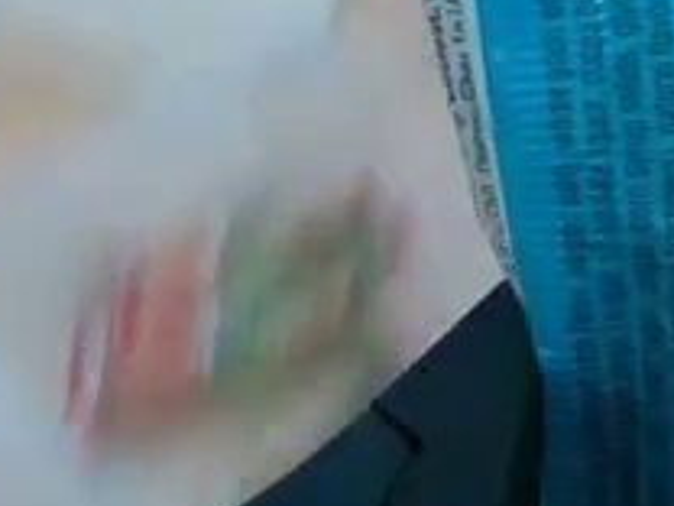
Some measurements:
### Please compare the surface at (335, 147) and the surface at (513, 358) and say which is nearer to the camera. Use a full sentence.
From the camera's viewpoint, the closer of the surface at (335, 147) and the surface at (513, 358) is the surface at (513, 358).

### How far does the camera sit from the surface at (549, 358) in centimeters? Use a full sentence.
In camera coordinates, the surface at (549, 358) has a depth of 8.4 cm.

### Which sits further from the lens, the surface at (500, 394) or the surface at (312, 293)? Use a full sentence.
Checking the surface at (312, 293) against the surface at (500, 394), the farther from the camera turns out to be the surface at (312, 293).

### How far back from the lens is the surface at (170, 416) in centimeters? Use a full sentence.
From the lens, the surface at (170, 416) is about 40.6 cm away.

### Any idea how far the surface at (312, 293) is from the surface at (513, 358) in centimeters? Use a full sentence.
The vector from the surface at (312, 293) to the surface at (513, 358) has a length of 36.7 cm.

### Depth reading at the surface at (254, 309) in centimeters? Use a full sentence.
From the lens, the surface at (254, 309) is about 44.0 cm away.

